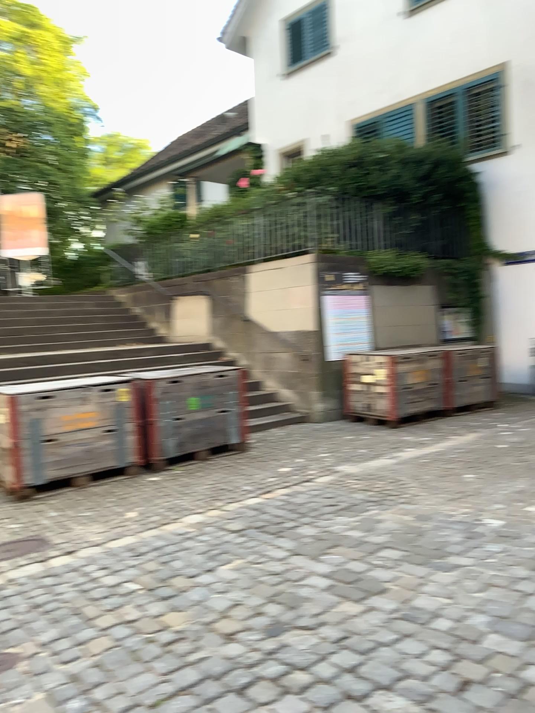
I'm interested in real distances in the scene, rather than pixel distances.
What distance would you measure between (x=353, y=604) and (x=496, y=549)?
104 cm

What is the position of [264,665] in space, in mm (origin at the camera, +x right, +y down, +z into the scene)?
(-7, 1274, 2381)

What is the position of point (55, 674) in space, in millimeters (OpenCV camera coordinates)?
(-879, 1359, 2475)

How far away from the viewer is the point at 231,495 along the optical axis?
4961 mm

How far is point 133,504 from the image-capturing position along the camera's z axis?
16.2ft

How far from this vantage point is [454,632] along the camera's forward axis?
250 centimetres

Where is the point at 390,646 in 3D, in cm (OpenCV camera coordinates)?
(51, 122, 243)

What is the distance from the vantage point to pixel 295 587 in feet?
10.1

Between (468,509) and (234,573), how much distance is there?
1.76 metres

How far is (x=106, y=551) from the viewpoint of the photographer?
3871 millimetres

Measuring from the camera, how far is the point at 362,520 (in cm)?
405

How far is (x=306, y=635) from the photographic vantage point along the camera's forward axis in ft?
8.49

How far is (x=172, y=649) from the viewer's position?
102 inches

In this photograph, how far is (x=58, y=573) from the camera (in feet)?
11.6
